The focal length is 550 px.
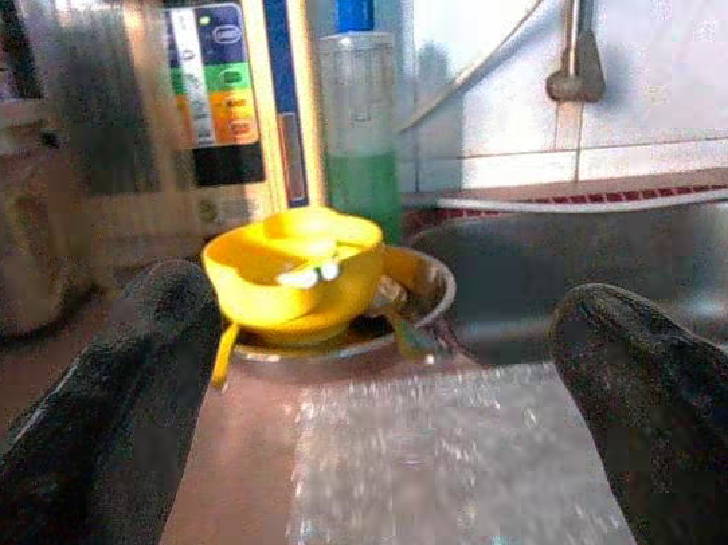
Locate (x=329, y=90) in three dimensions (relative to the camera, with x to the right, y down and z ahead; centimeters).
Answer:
(-2.7, -14.1, 41.8)

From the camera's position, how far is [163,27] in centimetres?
37.7

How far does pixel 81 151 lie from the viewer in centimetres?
36.8

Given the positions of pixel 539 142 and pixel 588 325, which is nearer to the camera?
pixel 588 325

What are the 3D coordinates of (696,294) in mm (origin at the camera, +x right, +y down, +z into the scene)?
(365, 24, 600)

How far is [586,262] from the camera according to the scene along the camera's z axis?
1.928ft

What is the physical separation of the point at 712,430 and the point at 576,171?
63.1 centimetres

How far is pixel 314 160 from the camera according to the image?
17.26 inches

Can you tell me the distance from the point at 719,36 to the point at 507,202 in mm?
304

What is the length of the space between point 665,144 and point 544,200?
189mm

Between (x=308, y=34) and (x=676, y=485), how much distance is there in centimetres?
40.2

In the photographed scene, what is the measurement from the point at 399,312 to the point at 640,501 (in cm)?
25.9

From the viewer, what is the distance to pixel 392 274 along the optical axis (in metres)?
0.376

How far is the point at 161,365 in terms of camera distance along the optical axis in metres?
0.073

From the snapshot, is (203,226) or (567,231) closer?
(203,226)

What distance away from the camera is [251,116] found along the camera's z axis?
42.1cm

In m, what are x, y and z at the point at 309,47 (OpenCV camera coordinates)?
(-0.041, -0.170, 0.408)

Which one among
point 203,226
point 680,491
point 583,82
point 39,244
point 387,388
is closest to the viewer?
point 680,491

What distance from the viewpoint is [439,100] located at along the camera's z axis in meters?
0.588

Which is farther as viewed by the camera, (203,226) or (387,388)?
(203,226)

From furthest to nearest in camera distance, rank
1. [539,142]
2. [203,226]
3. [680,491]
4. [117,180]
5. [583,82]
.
[539,142] → [583,82] → [203,226] → [117,180] → [680,491]

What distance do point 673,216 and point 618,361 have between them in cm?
57.1

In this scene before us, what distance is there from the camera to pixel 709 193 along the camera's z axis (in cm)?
56.4
